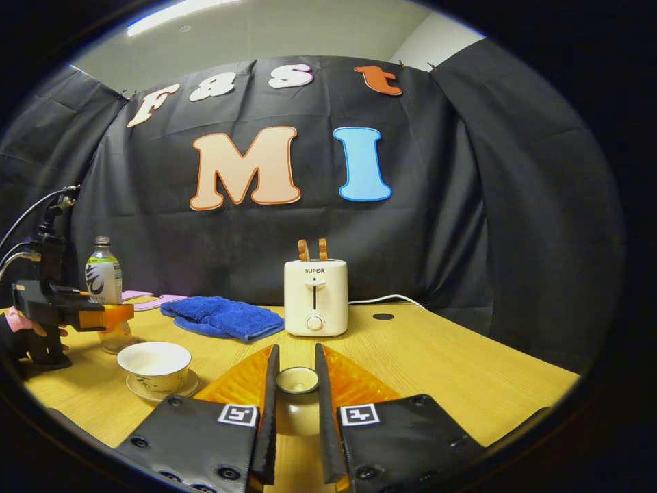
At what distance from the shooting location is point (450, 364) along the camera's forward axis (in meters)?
0.264

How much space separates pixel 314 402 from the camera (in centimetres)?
9.1

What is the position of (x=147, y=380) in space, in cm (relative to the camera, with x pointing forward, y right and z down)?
(12.2, -17.4, 15.4)

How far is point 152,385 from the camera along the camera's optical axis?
126 mm

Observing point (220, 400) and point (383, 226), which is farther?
point (383, 226)

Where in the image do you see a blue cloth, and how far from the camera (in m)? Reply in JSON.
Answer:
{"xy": [223, 316], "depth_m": 0.432}

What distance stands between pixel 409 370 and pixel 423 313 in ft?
1.090

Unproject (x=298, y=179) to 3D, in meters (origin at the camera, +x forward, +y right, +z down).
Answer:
(0.701, -0.095, -0.255)

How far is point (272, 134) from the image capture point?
680 mm

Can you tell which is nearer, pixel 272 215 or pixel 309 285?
pixel 309 285

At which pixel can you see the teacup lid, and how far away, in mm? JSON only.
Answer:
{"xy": [297, 378], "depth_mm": 110}

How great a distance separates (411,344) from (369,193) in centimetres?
53.6

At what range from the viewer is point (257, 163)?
68.0 centimetres

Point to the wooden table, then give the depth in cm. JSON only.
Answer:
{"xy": [463, 370], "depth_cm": 23.8}

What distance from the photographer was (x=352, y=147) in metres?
0.705

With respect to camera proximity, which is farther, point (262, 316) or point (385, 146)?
point (385, 146)

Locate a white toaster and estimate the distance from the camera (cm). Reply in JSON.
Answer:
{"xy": [315, 298], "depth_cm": 42.2}

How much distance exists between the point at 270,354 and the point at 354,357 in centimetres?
26.0

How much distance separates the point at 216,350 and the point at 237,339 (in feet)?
0.230

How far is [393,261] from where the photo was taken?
718 mm

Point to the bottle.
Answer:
[104, 277]

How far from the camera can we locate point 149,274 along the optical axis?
68.9 cm
